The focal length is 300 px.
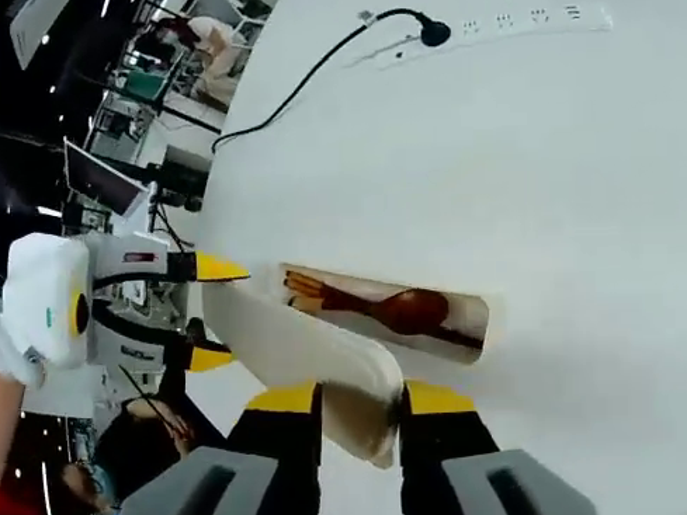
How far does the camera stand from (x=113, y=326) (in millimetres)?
167

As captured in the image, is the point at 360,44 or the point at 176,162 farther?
the point at 176,162

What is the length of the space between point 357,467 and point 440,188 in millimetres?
285

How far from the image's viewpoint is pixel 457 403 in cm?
8.4

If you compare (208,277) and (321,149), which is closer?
(208,277)

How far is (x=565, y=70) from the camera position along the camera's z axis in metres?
0.166

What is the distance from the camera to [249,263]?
0.422 m

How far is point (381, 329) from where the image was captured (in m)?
0.259

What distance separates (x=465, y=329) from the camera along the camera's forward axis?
0.209m

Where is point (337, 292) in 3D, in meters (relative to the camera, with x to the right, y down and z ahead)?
(-0.006, 0.035, 0.294)

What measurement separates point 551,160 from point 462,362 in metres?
0.172

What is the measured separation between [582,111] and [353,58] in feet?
1.006

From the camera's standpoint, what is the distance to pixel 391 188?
27.6cm

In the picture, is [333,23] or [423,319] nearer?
[423,319]

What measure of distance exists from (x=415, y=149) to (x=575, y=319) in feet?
0.668

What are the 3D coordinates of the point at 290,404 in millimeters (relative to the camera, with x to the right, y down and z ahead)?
(-18, 48, 87)

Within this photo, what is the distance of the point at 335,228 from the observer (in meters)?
0.316

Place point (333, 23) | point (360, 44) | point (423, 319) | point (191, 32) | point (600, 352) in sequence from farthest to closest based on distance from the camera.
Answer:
point (191, 32) → point (333, 23) → point (360, 44) → point (423, 319) → point (600, 352)

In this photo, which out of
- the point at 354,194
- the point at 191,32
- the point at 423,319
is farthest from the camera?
the point at 191,32

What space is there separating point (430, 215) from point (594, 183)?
0.142 metres

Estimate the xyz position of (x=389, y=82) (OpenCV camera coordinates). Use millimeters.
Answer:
(52, -203, 297)

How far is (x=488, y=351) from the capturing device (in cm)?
19.5
